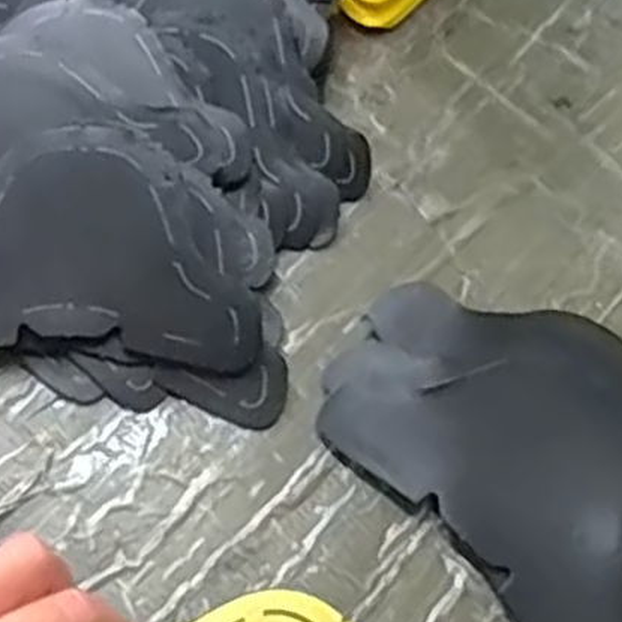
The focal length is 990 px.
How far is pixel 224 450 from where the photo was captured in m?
0.37

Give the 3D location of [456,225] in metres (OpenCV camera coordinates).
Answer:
(0.062, -0.036, 0.423)

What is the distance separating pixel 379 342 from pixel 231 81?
0.417 ft

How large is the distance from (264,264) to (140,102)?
8.2 centimetres

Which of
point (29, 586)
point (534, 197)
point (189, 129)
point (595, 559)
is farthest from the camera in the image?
point (534, 197)

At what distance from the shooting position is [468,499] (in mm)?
359

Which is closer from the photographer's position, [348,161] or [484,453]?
[484,453]

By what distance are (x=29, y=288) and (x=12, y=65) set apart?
0.309 feet

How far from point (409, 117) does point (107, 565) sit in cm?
23.3

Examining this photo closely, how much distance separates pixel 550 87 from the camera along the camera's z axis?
462 millimetres

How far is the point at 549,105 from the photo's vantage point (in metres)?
0.46

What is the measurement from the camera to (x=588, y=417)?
37.2 centimetres

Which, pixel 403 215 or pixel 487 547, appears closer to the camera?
pixel 487 547

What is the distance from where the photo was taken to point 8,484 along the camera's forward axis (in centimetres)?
35.0

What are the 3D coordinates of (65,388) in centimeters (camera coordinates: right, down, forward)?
(-9.2, 2.9, 36.8)

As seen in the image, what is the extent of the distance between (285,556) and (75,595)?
0.283 feet

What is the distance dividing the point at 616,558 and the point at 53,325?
0.21 metres

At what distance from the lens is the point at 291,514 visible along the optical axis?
0.36 metres

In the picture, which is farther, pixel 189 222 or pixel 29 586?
pixel 189 222

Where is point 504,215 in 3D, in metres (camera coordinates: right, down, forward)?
(0.083, -0.041, 0.428)

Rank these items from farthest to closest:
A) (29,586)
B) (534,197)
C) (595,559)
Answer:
(534,197)
(595,559)
(29,586)

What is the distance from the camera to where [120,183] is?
369 mm

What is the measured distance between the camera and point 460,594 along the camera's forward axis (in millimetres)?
353
